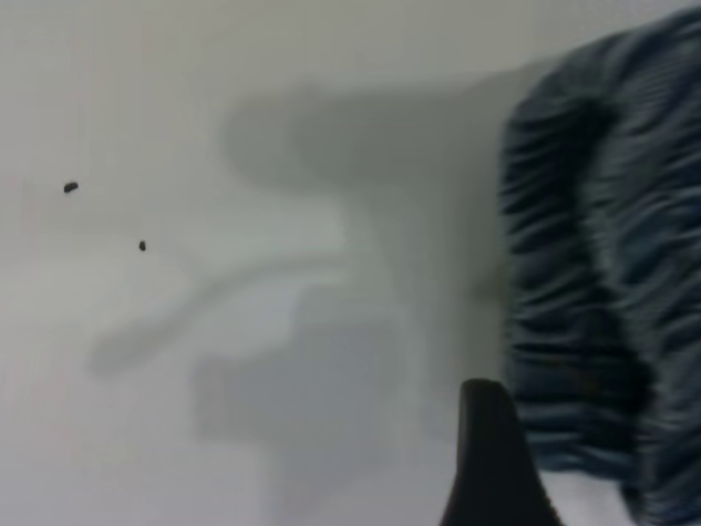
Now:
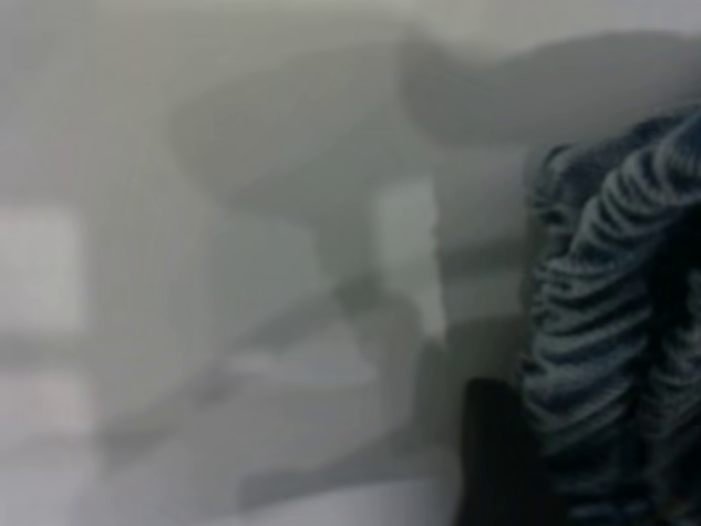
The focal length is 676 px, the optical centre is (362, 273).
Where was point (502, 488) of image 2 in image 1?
on the gripper
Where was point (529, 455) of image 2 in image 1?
on the gripper
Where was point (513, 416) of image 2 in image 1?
on the gripper
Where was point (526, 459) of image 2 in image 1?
on the gripper
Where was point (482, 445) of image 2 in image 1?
on the gripper
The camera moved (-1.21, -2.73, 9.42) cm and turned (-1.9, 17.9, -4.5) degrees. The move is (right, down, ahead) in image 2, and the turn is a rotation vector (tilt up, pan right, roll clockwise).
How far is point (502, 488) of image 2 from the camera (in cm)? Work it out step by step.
Same point in image 1: it moves with the camera, so can't triangulate
Depth: about 9.0 cm
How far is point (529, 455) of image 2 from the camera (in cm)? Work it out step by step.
Same point in image 1: it moves with the camera, so can't triangulate
Depth: about 9.9 cm
